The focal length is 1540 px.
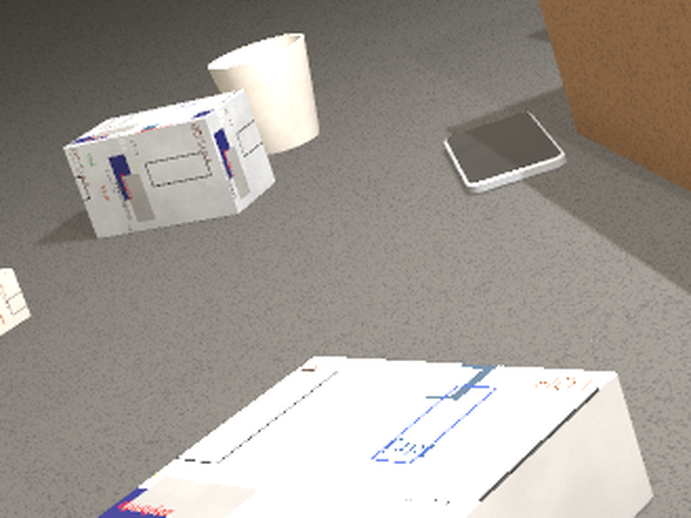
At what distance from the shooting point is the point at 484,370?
0.62 metres

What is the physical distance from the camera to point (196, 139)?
1148 millimetres

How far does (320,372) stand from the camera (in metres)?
0.67

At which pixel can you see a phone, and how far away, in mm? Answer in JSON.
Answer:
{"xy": [503, 154], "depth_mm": 1061}

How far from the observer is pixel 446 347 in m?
0.80

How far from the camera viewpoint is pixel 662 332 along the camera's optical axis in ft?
2.40

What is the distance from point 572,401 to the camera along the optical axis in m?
0.57

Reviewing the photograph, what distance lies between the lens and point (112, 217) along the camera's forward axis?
3.968 ft

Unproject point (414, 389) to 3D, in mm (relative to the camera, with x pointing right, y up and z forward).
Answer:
(28, -52, 621)

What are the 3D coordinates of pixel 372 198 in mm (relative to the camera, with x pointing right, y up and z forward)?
(19, 43, 1091)

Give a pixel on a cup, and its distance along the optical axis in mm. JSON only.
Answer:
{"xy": [274, 89], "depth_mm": 1282}

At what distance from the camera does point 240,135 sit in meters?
1.18
